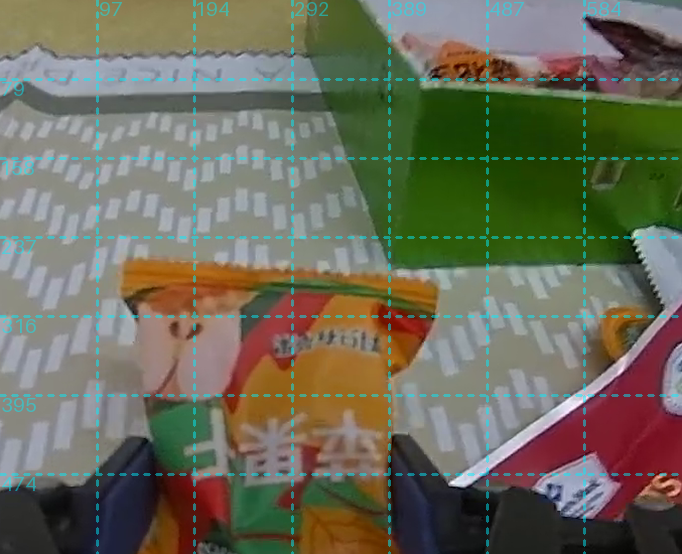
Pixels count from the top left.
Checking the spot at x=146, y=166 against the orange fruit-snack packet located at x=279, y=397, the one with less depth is the orange fruit-snack packet located at x=279, y=397.
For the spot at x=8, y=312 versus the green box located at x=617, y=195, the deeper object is the green box located at x=617, y=195.
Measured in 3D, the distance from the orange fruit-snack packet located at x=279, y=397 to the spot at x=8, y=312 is 119mm.
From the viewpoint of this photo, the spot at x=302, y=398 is 148mm away.
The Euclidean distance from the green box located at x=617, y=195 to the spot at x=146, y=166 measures 184mm.
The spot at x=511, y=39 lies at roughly 435mm from the camera.
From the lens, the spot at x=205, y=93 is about 358mm away.
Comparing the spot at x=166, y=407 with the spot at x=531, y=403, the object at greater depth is the spot at x=531, y=403.
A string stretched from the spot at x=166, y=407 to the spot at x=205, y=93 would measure 243mm.
